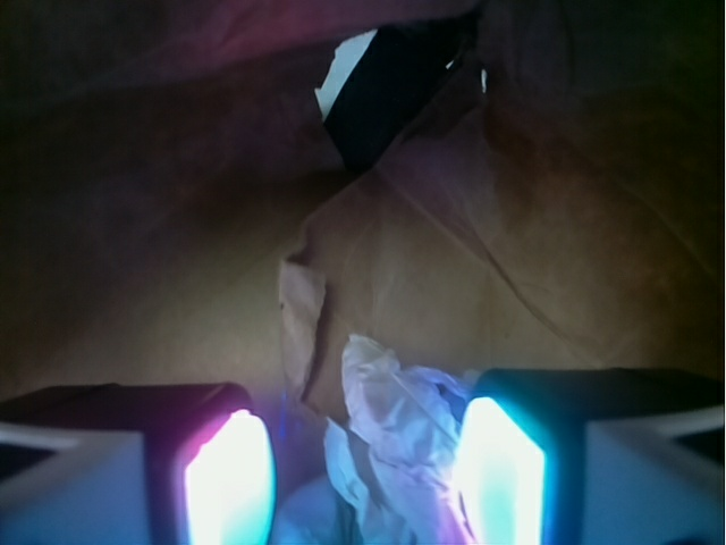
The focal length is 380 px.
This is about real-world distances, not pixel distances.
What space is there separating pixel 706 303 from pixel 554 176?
0.045 metres

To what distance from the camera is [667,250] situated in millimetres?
77

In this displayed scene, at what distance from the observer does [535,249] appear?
0.086m

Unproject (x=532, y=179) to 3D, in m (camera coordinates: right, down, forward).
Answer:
(0.042, -0.022, 0.083)

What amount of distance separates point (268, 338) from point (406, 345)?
0.105 ft

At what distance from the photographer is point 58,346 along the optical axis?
0.075m

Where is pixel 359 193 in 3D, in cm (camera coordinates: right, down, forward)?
(0.3, -2.0, 9.0)

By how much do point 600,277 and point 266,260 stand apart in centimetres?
7.8

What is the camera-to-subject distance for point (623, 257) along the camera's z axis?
0.265ft

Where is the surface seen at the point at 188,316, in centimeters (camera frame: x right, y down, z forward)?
(-3.5, 0.9, 8.4)

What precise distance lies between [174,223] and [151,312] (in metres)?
0.021

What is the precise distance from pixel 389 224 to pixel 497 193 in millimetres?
26

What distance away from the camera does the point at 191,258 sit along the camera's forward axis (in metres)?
0.086

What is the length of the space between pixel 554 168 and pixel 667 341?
4.9cm

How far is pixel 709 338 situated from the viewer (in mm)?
78

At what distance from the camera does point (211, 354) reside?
0.084 meters

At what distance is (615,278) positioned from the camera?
0.271 feet

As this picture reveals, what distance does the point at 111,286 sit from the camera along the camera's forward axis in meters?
0.079
